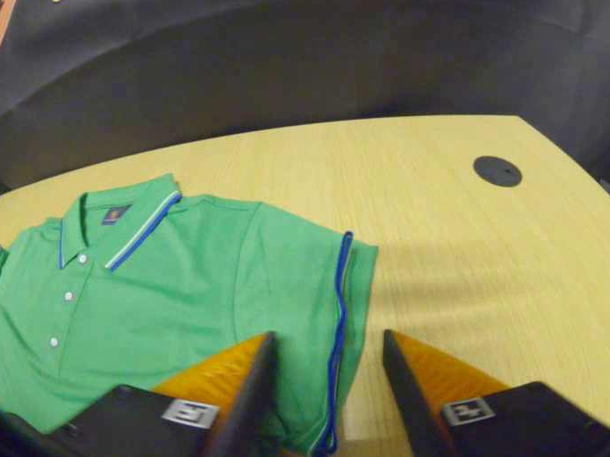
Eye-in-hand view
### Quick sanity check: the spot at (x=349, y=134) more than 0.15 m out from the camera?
Yes.

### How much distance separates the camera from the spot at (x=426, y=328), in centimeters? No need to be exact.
Estimated at 15 cm.

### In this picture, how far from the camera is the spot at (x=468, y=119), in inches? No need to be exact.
Somewhere near 13 in.

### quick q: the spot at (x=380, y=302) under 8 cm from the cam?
No.

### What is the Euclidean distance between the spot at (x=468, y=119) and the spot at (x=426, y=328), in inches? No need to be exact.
Straight line: 13 in.

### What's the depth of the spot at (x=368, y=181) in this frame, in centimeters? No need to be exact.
Looks like 25 cm.

